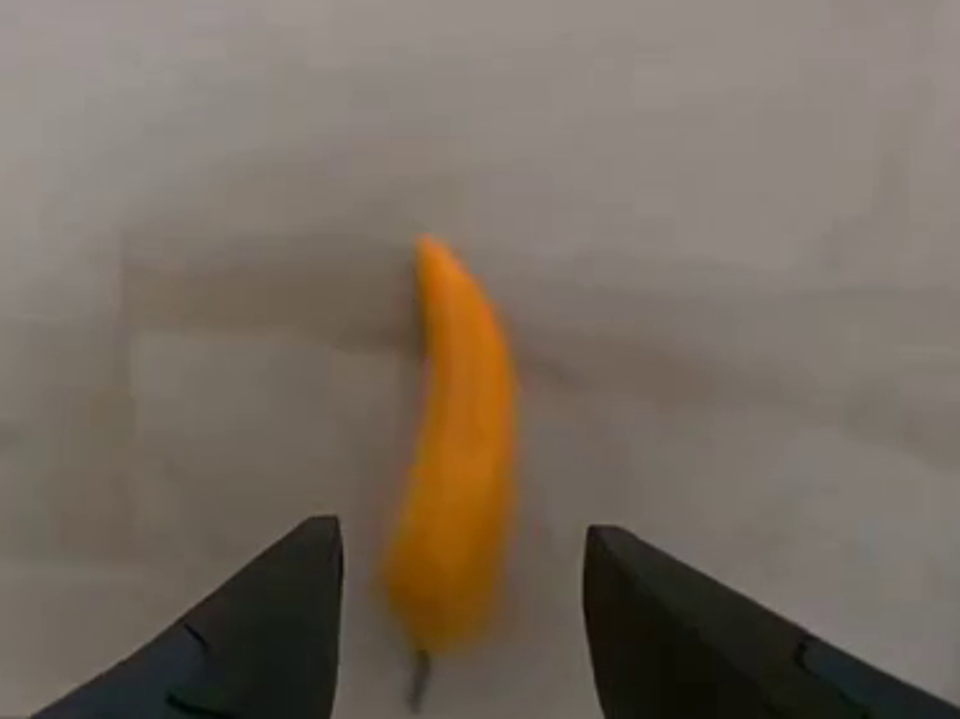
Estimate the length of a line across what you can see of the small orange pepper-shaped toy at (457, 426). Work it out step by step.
Real size ~ 6.1 cm
Edges: (429, 678), (475, 279)
Size in the image = sqrt((475 - 429)**2 + (678 - 279)**2) = 402 px
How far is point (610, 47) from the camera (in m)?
0.110
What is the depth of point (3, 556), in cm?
11.9
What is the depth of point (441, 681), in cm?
12.7
